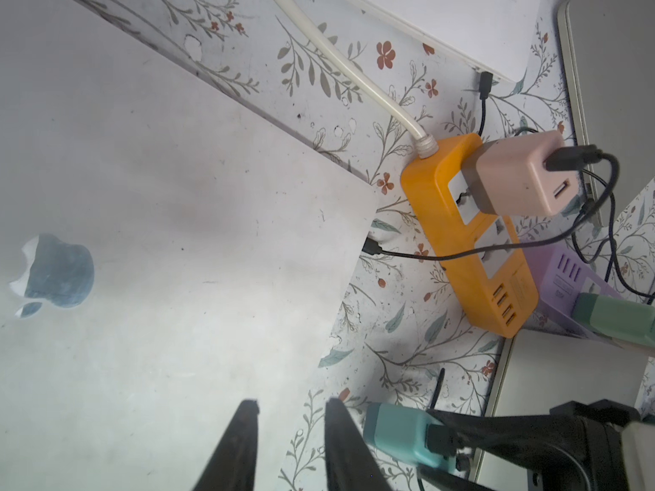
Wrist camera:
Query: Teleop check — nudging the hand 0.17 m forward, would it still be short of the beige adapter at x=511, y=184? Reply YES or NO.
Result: NO.
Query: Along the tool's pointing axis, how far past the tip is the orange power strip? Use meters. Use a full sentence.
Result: Along the gripper's pointing direction, the orange power strip lies ahead of the fingertips by 0.119 m.
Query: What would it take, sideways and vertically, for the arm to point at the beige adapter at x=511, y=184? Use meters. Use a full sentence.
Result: Relative to where the gripper currently aims, the beige adapter at x=511, y=184 lies 0.125 m to the right and 0.046 m up.
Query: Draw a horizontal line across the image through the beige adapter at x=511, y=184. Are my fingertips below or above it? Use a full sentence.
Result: In the image, the fingertips are below the beige adapter at x=511, y=184.
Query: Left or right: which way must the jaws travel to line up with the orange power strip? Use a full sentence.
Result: To center on the orange power strip, the arm must translate right.
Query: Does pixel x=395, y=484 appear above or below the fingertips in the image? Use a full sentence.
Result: In the image, pixel x=395, y=484 is below the fingertips.
